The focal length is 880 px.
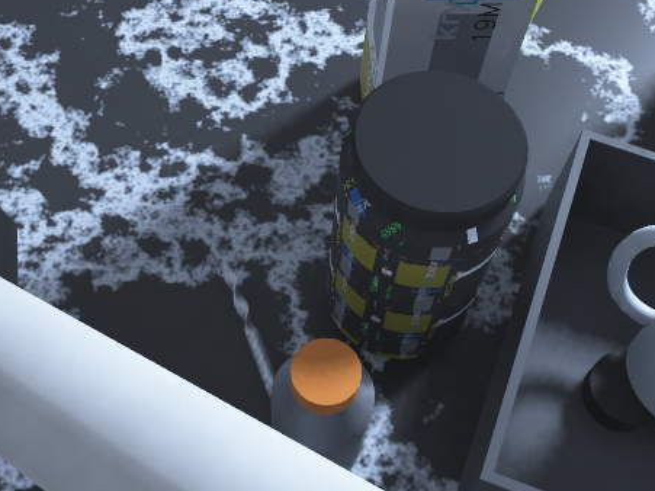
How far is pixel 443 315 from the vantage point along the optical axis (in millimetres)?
434

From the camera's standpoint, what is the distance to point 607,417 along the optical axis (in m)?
0.457

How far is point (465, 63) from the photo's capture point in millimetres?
463

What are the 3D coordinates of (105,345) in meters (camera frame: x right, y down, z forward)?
(-0.075, 0.034, 0.299)

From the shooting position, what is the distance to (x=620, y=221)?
517 mm

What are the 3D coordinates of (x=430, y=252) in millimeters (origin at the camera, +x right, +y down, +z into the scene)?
(43, 3, 369)

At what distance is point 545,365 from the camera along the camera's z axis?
1.583 ft

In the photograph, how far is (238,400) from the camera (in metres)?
0.468

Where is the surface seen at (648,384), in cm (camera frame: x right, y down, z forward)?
(16.3, 7.0, 44.4)

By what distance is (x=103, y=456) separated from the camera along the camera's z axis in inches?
10.18

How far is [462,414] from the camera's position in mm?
470

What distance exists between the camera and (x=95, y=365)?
28.5 centimetres
